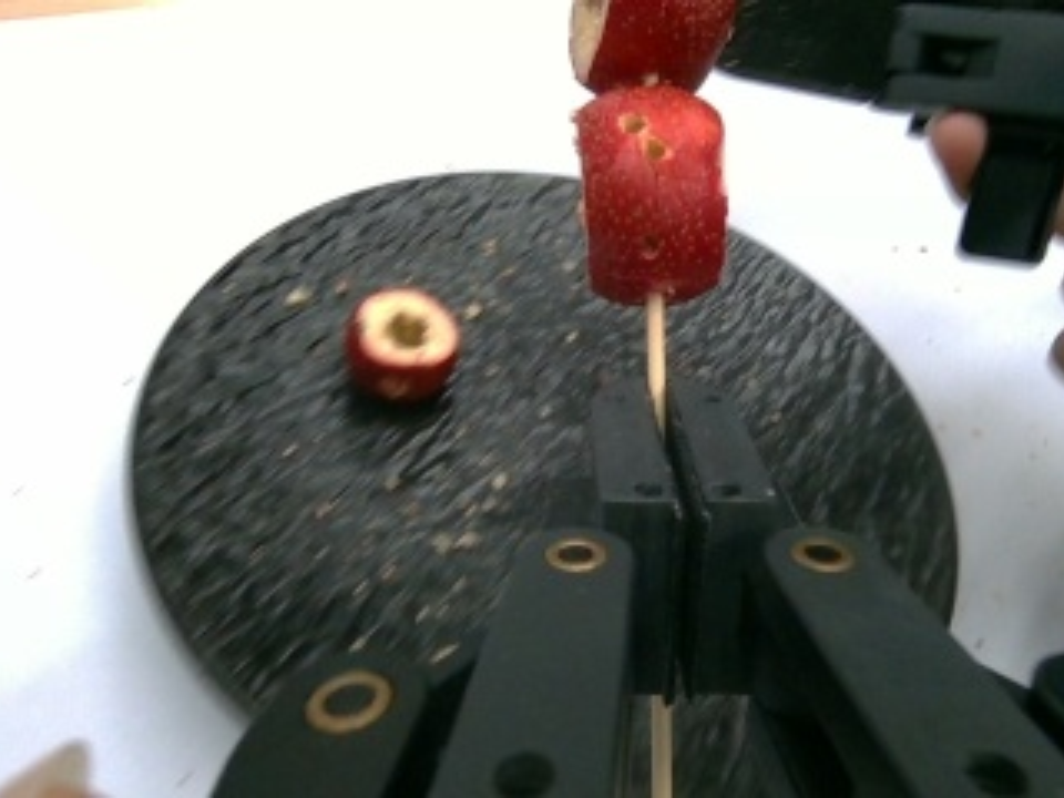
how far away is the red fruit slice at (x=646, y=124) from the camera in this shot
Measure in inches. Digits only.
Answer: 3.4
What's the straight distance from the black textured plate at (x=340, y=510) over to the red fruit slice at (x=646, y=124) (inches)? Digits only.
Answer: 4.7
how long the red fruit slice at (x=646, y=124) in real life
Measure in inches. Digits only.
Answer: 1.0
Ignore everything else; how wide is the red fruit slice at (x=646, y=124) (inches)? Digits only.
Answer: 0.7
